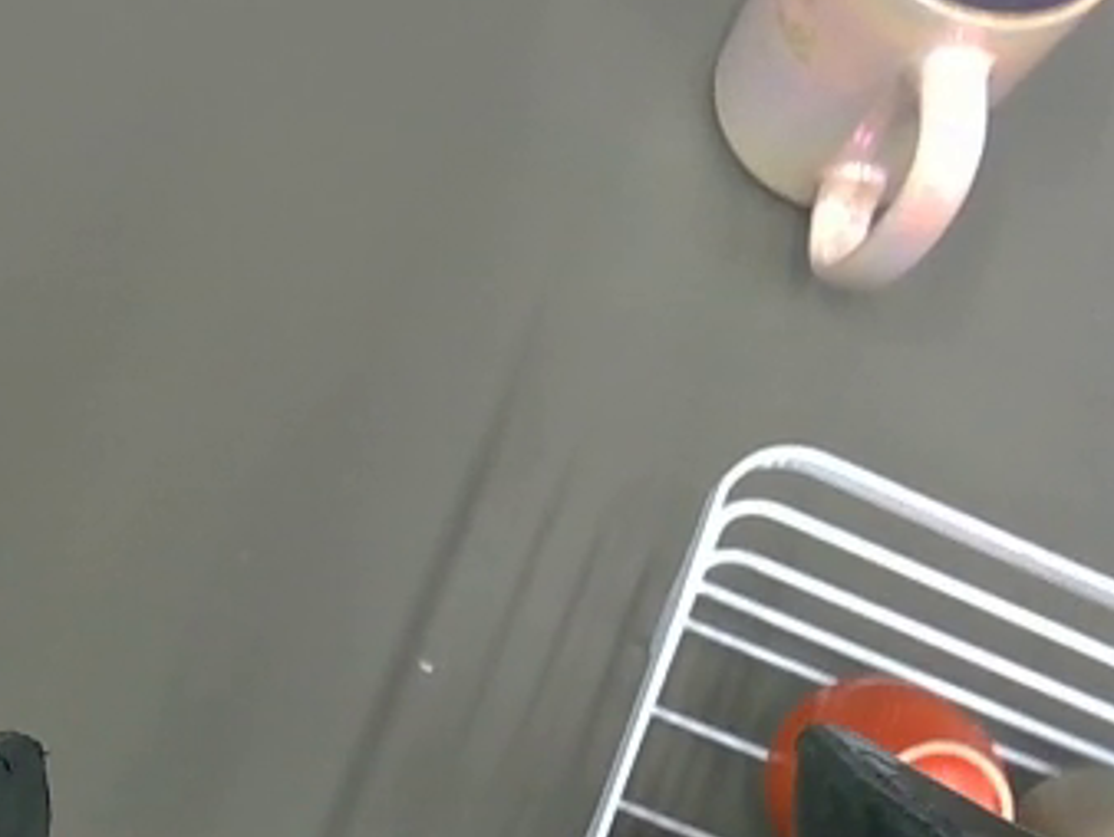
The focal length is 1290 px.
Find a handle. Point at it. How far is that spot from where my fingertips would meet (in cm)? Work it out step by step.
Where the fingertips would meet: pixel (414, 761), depth ≈ 14.9 cm
Handle: pixel (855, 248), depth ≈ 40.6 cm
Ahead = object depth - fingertip depth = 40.6 - 14.9 = 25.7 cm
Right of the fingertips ≈ 14.1 cm
Down from the fingertips ≈ -12.9 cm
Distance = sqrt(ahead^2 + right^2 + down^2) = sqrt(25.7^2 + 14.1^2 + (-12.9)^2) = 32.0 cm
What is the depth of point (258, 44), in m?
0.445
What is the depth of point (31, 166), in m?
0.431
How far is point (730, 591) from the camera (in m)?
0.421
